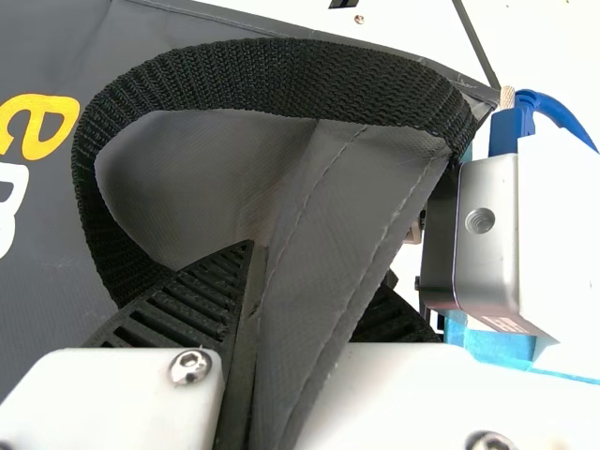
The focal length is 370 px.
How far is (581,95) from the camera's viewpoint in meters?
0.54

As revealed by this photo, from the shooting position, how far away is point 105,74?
1.051 feet

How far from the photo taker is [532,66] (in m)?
0.52

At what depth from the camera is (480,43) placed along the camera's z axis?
0.50m

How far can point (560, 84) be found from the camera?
52.8cm

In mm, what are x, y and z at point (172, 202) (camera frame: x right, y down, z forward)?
(-87, -12, 251)

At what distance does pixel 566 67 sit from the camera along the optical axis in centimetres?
54.3

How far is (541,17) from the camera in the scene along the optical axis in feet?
1.82

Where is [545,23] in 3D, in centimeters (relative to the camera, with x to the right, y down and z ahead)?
(37.5, -29.9, 55.4)

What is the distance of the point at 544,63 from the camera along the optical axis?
1.740 feet

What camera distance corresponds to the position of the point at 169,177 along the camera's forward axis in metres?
0.25

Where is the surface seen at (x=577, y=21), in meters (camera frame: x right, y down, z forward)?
(0.442, -0.316, 0.579)
